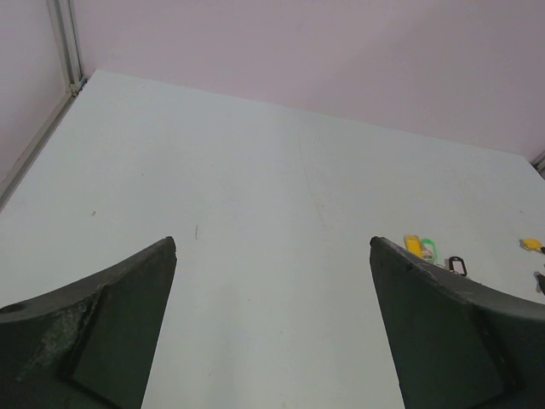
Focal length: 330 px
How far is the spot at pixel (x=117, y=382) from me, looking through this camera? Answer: 95 mm
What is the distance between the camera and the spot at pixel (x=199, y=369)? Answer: 358 mm
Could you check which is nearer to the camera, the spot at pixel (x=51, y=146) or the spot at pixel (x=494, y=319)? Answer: the spot at pixel (x=494, y=319)
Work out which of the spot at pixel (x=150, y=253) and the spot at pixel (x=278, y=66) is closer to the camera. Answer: the spot at pixel (x=150, y=253)
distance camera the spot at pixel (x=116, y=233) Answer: 442 mm
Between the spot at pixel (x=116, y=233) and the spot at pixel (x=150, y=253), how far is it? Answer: 359 mm
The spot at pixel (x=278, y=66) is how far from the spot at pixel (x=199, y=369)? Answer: 582 mm
